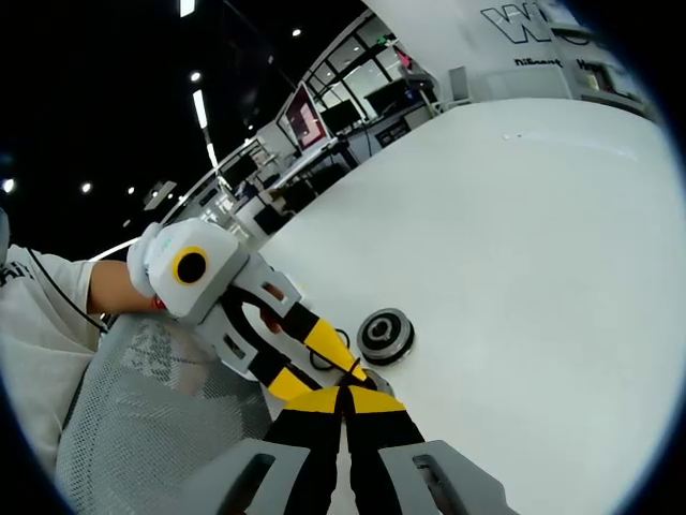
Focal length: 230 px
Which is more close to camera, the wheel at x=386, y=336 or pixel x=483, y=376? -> pixel x=483, y=376
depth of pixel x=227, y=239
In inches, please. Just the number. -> 5.9
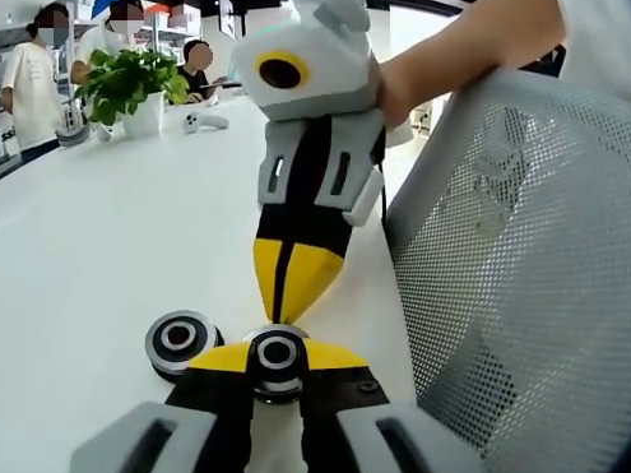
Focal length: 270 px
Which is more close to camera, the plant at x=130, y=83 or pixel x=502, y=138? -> pixel x=502, y=138
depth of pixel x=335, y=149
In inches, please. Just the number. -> 5.8
